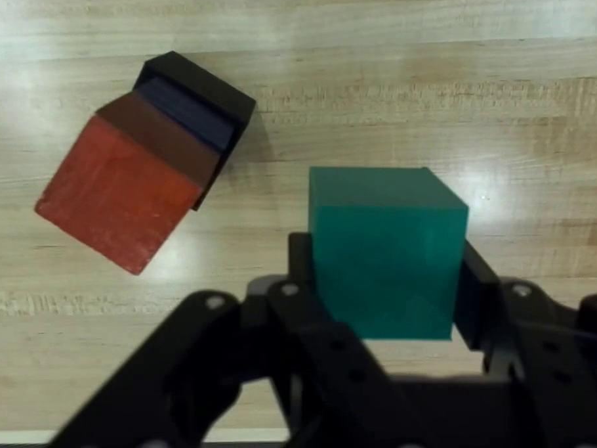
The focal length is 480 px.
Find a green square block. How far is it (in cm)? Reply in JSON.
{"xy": [388, 270], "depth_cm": 15.2}
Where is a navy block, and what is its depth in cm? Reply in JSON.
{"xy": [189, 114], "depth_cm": 24.3}
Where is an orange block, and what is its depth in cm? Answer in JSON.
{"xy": [121, 195], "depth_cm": 18.5}
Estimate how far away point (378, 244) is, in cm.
14.9
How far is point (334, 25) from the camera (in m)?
0.32
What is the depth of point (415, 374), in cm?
42.1
